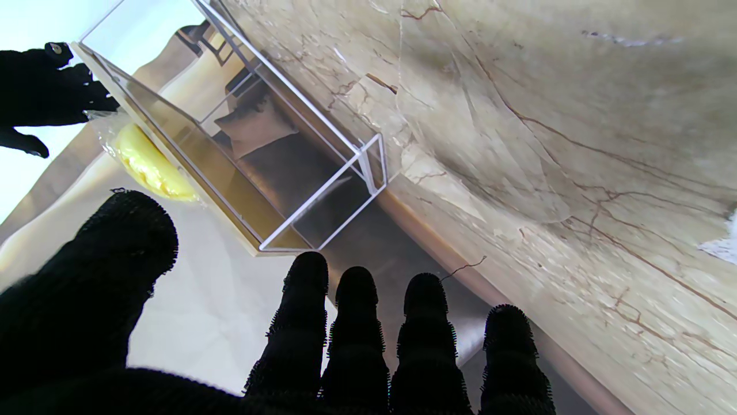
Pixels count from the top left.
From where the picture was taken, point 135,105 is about 372 millimeters away.
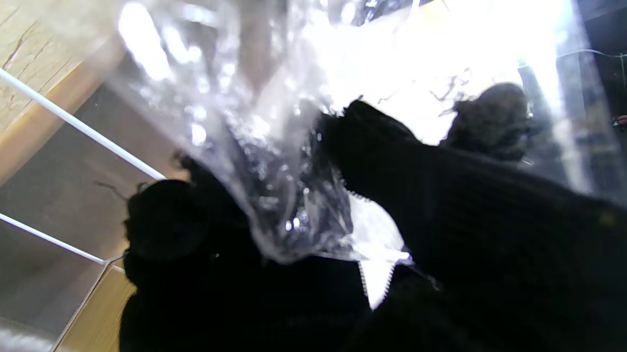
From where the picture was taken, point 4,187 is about 321 millimeters away.
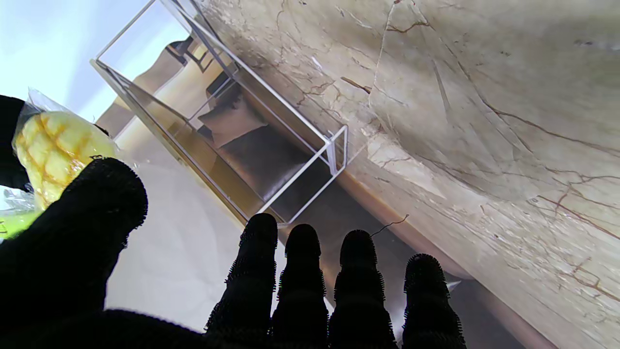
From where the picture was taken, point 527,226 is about 184 millimeters away.
